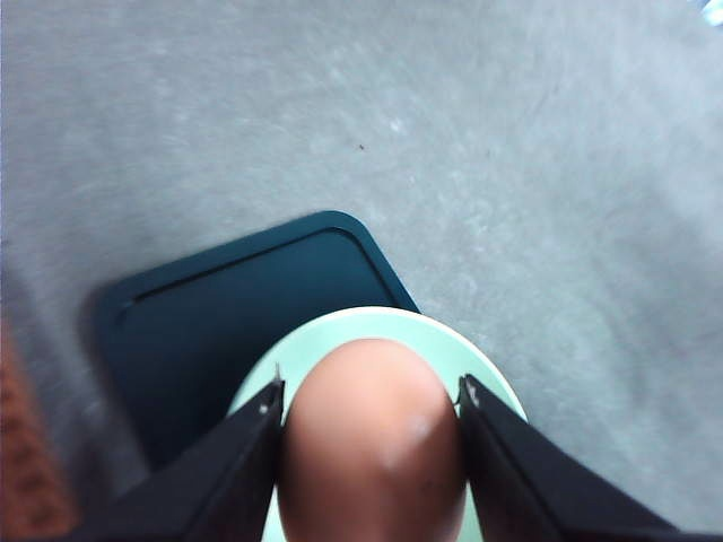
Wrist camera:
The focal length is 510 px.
[request] Order point 635,202 and point 376,184 by distance to the camera: which is closest?
[reply] Point 376,184 is closest.
[request] Point 305,364 and point 619,325: which is further from the camera?
[reply] Point 619,325 is deeper.
[request] Does the camera see point 678,88 from a shorter distance than point 308,501? Yes or no?
[reply] no
[request] Report the depth value at point 327,166. Round it.
[reply] Roughly 14 inches from the viewpoint.
[request] Find the real distance, not the image one, between point 327,166 and point 305,364. Round it.
[reply] Just about 7 inches.
